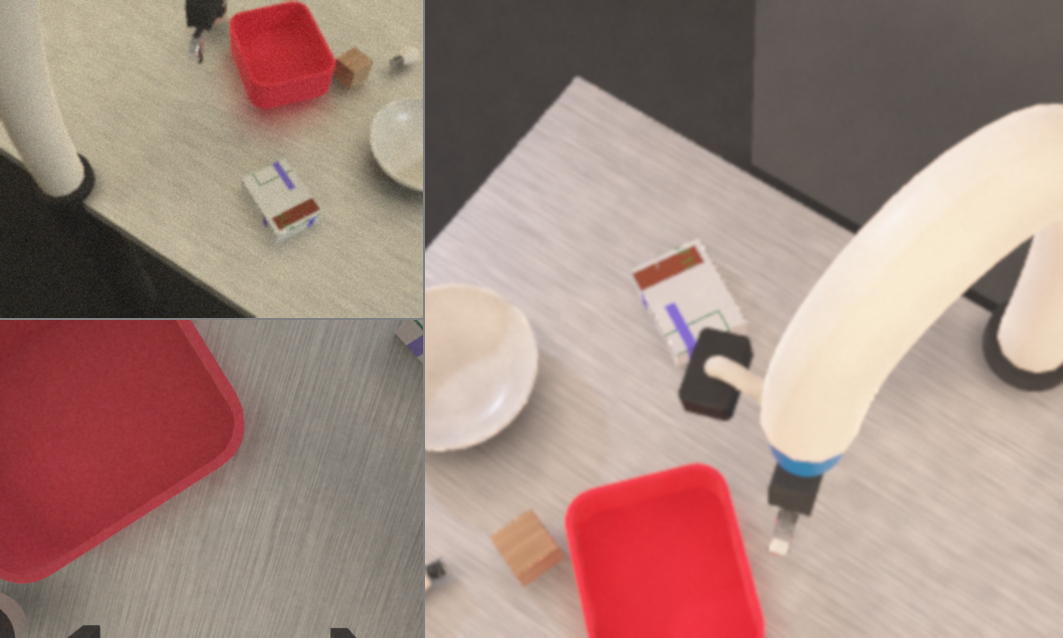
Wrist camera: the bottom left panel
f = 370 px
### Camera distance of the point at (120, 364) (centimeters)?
25.0 cm

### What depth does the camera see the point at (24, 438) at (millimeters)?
260 mm

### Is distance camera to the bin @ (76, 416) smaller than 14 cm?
no

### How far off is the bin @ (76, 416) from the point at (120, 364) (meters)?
0.045 m

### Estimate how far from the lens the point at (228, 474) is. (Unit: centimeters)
25.2 cm

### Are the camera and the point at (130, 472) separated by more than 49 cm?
no

